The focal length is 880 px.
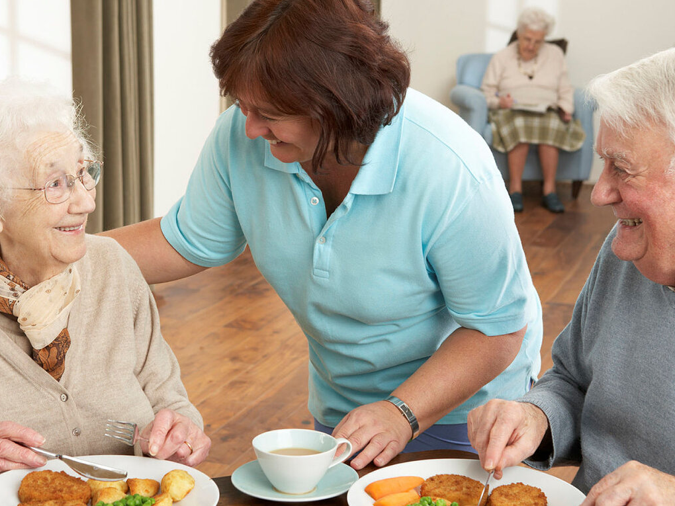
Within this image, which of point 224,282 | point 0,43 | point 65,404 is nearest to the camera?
point 65,404

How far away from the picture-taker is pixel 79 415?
1344 mm

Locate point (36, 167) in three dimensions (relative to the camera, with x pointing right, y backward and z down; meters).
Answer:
(-0.46, -1.34, -0.13)

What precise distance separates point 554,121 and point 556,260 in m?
2.09

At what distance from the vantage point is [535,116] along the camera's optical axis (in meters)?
7.08

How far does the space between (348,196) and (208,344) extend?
8.22 feet

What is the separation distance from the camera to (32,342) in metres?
1.31

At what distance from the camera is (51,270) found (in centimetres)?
137

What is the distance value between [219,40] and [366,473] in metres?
0.70

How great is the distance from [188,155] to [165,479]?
4.61m

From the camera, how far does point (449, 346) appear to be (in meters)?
1.47

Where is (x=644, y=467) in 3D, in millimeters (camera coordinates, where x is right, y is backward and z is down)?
(358, -1022, 250)

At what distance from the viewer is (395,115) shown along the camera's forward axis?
1.39m

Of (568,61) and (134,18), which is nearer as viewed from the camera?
(134,18)

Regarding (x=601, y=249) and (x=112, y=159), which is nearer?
(x=601, y=249)

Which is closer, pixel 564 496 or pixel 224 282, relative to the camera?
pixel 564 496

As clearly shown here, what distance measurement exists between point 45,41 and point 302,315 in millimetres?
3273

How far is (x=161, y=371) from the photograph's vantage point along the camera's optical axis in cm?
150

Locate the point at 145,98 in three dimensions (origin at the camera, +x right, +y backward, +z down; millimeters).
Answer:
(-985, -4501, -794)

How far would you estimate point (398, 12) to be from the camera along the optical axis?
27.2 ft

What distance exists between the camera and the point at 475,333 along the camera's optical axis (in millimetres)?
1473

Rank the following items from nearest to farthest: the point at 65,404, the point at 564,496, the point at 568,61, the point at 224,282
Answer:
the point at 564,496 → the point at 65,404 → the point at 224,282 → the point at 568,61

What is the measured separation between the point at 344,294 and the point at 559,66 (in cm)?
617
